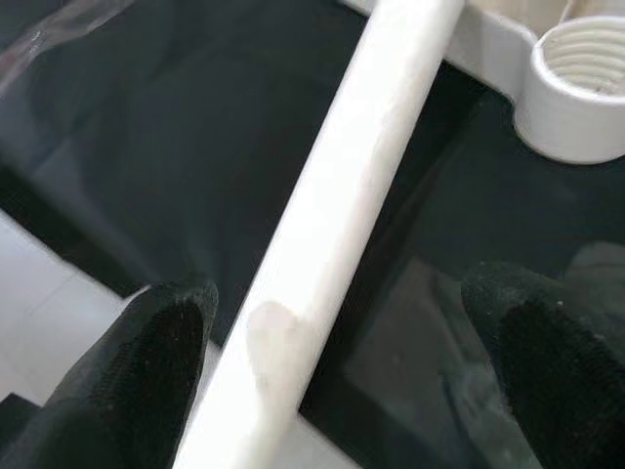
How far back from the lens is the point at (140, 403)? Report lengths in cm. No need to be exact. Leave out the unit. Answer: 6
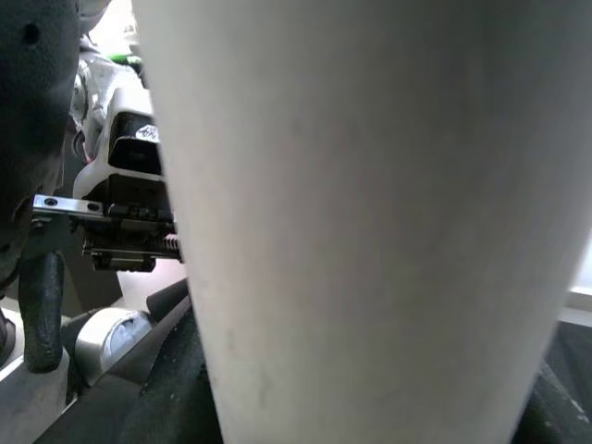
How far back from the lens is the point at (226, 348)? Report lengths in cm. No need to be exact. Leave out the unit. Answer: 6
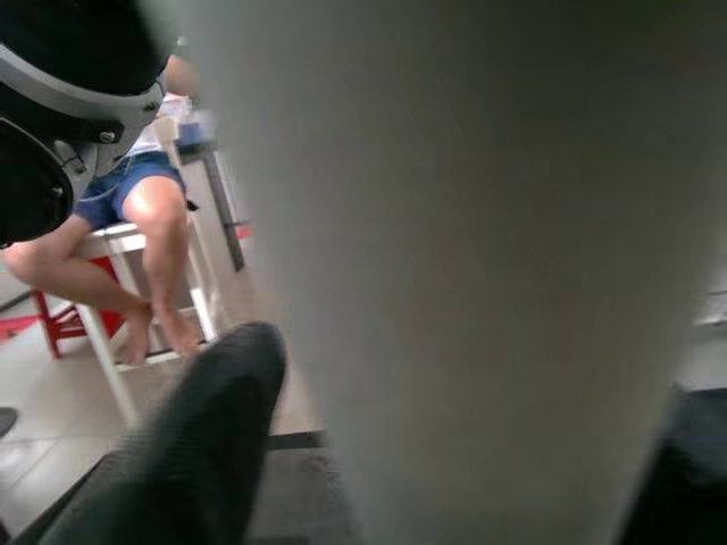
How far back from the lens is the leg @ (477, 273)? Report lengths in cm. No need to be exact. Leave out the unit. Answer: 5
